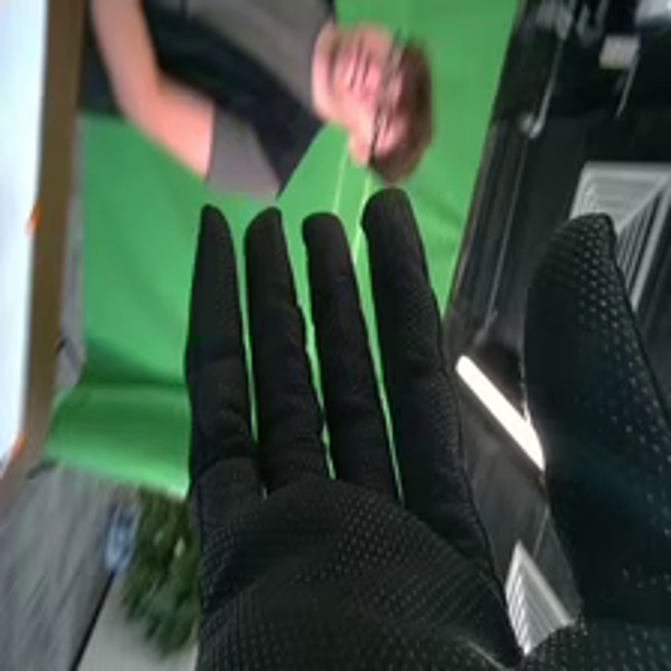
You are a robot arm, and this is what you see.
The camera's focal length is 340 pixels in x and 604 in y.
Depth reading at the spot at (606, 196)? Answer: 1.82 m
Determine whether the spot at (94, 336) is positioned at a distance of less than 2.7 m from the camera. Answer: yes
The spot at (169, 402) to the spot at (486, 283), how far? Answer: 2.25 m
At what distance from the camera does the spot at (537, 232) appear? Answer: 2.23 m
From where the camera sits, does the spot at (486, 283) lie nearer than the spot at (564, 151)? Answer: no
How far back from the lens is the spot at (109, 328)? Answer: 1.32 m
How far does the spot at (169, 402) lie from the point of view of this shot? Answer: 1.38 m
